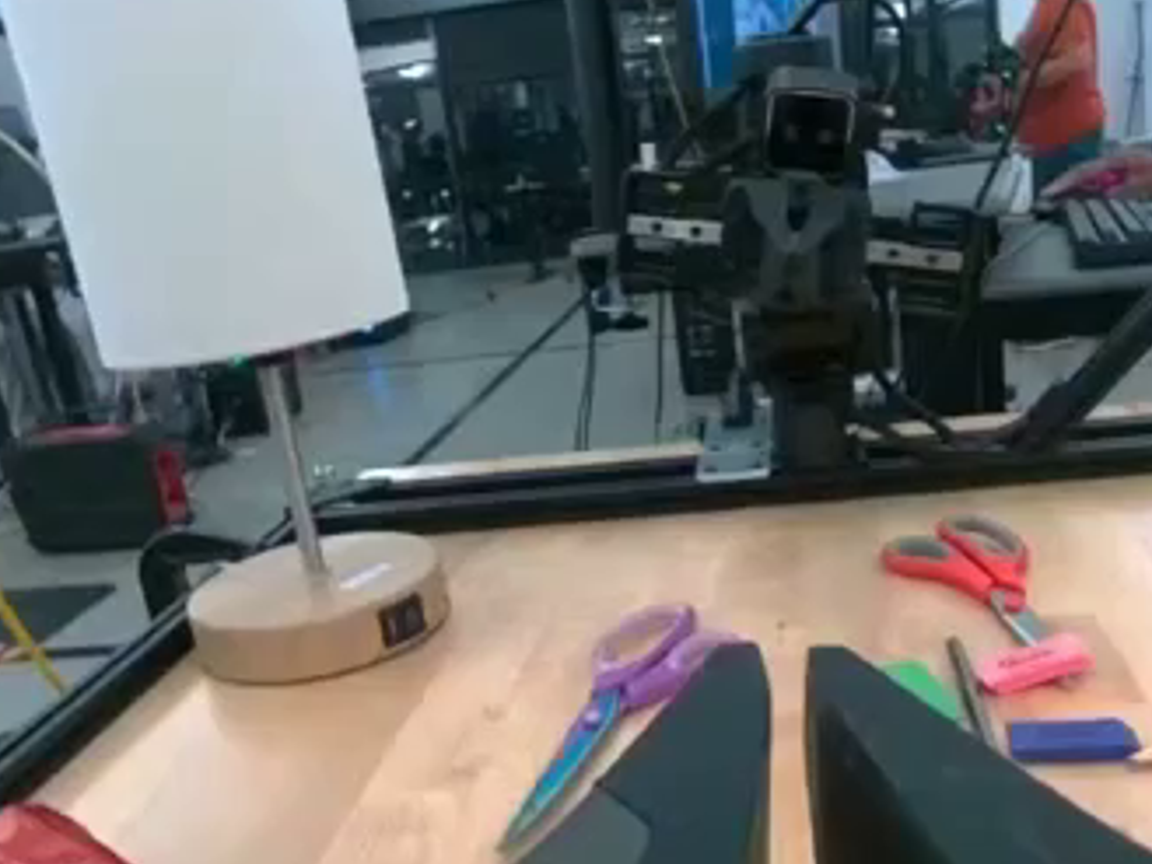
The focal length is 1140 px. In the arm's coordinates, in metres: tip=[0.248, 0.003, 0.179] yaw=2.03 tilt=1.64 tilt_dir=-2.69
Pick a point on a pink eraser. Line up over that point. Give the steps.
Pink eraser: pixel (1052, 662)
Going straight down, the gripper lands: below the image
Gap right in the image ≈ 0.129 m
Gap up in the image ≈ 0.353 m
Image right, in the arm's axes = (cos(yaw), sin(yaw)) = (cos(2.03), sin(2.03)) = (-0.443, 0.896)
Image up, in the arm's axes = (-sin(yaw), cos(yaw)) = (-0.896, -0.443)
Move = gap right * image right + gap up * image up = 0.129 * (-0.443, 0.896) + 0.353 * (-0.896, -0.443) = (-0.373, -0.041) m
New position = tip + move = (0.248, 0.003) + (-0.373, -0.041) = (-0.125, -0.038) m
Distance to move = sqrt((-0.373)^2 + (-0.041)^2) = 0.375 m
Lined up before the move (within 0.02 m)? 0.375 >= 0.02, so no
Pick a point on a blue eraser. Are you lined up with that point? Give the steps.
Blue eraser: pixel (1045, 739)
Going straight down, the gripper lands: below the image
Gap right in the image ≈ 0.109 m
Gap up in the image ≈ 0.297 m
Image right, in the arm's axes = (cos(yaw), sin(yaw)) = (cos(2.03), sin(2.03)) = (-0.443, 0.896)
Image up, in the arm's axes = (-sin(yaw), cos(yaw)) = (-0.896, -0.443)
Move = gap right * image right + gap up * image up = 0.109 * (-0.443, 0.896) + 0.297 * (-0.896, -0.443) = (-0.314, -0.034) m
New position = tip + move = (0.248, 0.003) + (-0.314, -0.034) = (-0.066, -0.031) m
Distance to move = sqrt((-0.314)^2 + (-0.034)^2) = 0.316 m
Lined up (within 0.02 m)? 0.316 >= 0.02, so no
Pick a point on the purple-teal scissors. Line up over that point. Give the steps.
Purple-teal scissors: pixel (649, 655)
Going straight down, the gripper lands: below the image
Gap right in the image ≈ -0.048 m
Gap up in the image ≈ 0.403 m
Image right, in the arm's axes = (cos(yaw), sin(yaw)) = (cos(2.03), sin(2.03)) = (-0.443, 0.896)
Image up, in the arm's axes = (-sin(yaw), cos(yaw)) = (-0.896, -0.443)
Move = gap right * image right + gap up * image up = -0.048 * (-0.443, 0.896) + 0.403 * (-0.896, -0.443) = (-0.340, -0.222) m
New position = tip + move = (0.248, 0.003) + (-0.340, -0.222) = (-0.092, -0.219) m
Distance to move = sqrt((-0.340)^2 + (-0.222)^2) = 0.406 m
Lined up before the move (within 0.02 m)? 0.406 >= 0.02, so no
